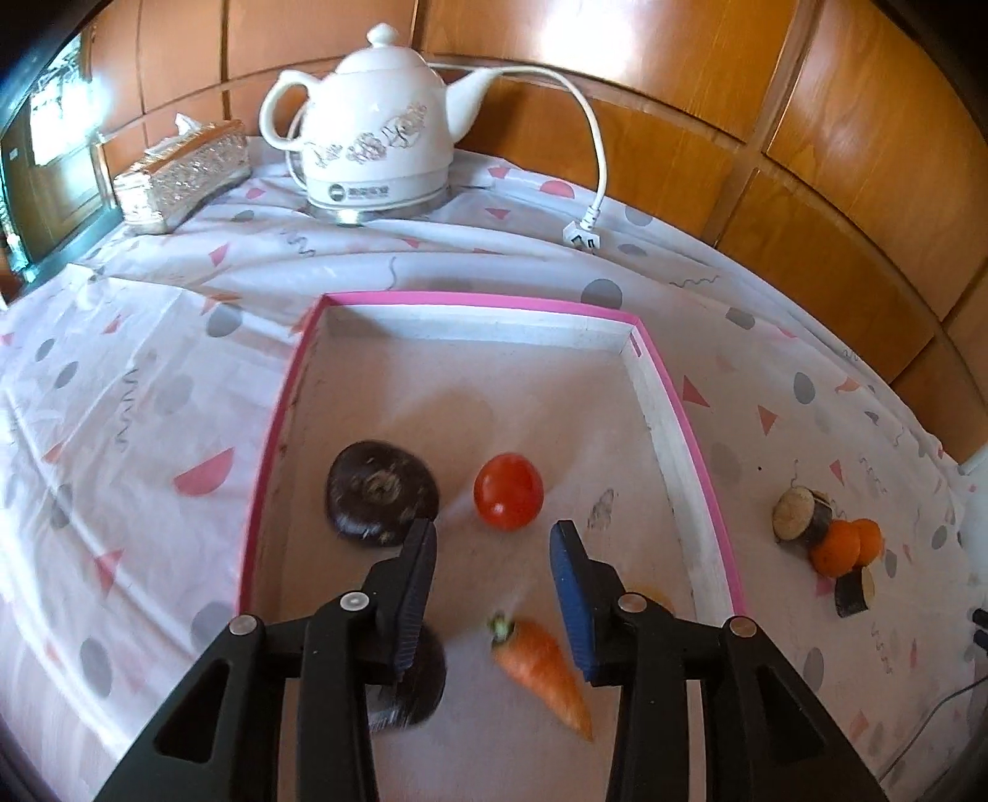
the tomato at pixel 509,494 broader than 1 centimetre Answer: Yes
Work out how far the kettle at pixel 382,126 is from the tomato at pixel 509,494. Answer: Looks like 29.9 centimetres.
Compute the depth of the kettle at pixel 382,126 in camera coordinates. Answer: I'd say 22.5 centimetres.
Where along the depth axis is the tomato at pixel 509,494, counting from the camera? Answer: 13.3 centimetres or so.
